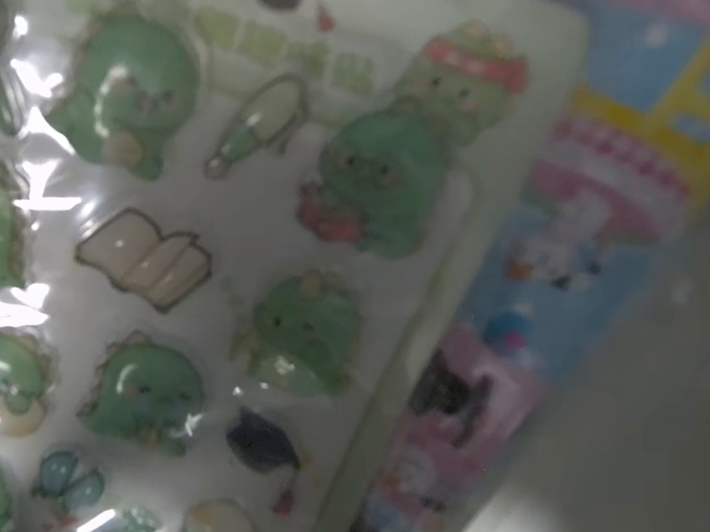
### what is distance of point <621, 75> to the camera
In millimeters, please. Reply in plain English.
Point <621, 75> has a depth from the camera of 80 mm.

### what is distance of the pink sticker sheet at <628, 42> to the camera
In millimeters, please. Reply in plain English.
The pink sticker sheet at <628, 42> has a depth from the camera of 78 mm.

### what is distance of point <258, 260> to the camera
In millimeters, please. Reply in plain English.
Point <258, 260> has a depth from the camera of 76 mm.

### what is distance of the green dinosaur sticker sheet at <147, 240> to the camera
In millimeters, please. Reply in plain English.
The green dinosaur sticker sheet at <147, 240> has a depth from the camera of 71 mm.

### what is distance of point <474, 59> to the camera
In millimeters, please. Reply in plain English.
Point <474, 59> has a depth from the camera of 73 mm.

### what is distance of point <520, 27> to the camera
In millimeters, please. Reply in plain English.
Point <520, 27> has a depth from the camera of 73 mm.

